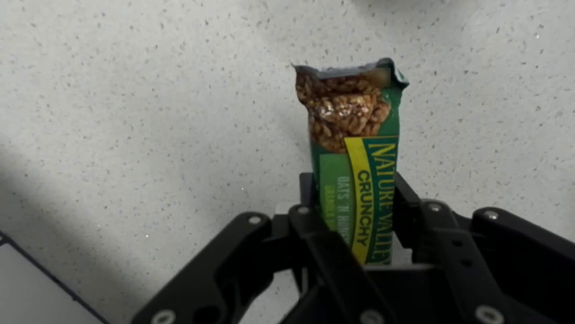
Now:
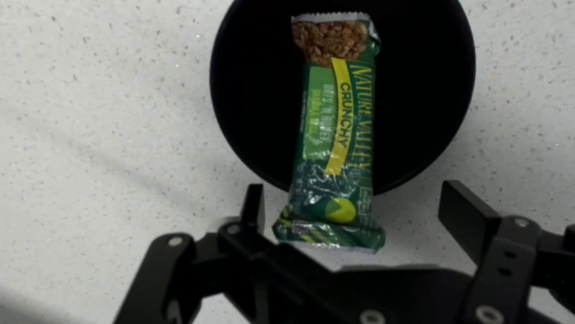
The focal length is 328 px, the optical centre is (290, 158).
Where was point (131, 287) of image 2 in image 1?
on the gripper
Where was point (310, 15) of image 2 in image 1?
moved
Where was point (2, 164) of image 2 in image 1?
out of view
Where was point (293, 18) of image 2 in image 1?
moved
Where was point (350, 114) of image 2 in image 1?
moved
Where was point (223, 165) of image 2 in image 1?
out of view
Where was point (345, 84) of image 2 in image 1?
moved
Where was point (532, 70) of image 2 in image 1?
out of view
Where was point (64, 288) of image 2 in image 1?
out of view
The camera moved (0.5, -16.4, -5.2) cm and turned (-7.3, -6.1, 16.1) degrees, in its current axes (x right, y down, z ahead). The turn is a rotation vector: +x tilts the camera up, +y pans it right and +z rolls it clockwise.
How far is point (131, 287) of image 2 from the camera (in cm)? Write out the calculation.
Match in image 1: it moves with the camera, so can't triangulate
Estimated depth ~ 8.5 cm
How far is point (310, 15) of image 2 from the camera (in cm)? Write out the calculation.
Match in image 1: it moved, so can't triangulate
Estimated depth ~ 18.1 cm
